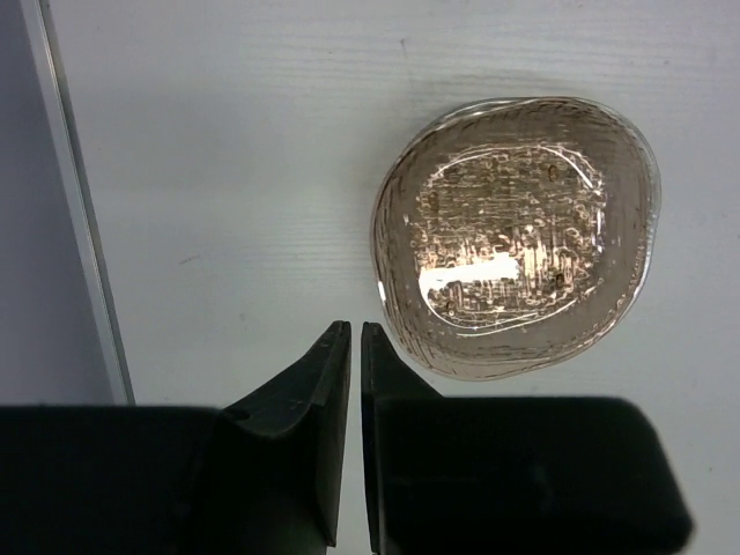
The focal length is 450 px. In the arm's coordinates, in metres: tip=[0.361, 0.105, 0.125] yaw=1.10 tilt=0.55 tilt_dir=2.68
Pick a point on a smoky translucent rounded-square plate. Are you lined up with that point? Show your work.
Smoky translucent rounded-square plate: pixel (515, 220)
Going straight down, the gripper lands at: (365, 244)
Gap right in the image ≈ 0.083 m
Gap up in the image ≈ 0.015 m
Image right, in the arm's axes = (cos(yaw), sin(yaw)) = (cos(1.10), sin(1.10)) = (0.454, 0.891)
Image up, in the arm's axes = (-sin(yaw), cos(yaw)) = (-0.891, 0.454)
Move = gap right · image right + gap up · image up = 0.083 · (0.454, 0.891) + 0.015 · (-0.891, 0.454) = (0.024, 0.081) m
New position = tip + move = (0.361, 0.105) + (0.024, 0.081) = (0.385, 0.186) m
Length of the move = √(0.024² + 0.081²) = 0.084 m
Lined up (within 0.02 m)? 0.084 ≥ 0.02, so no
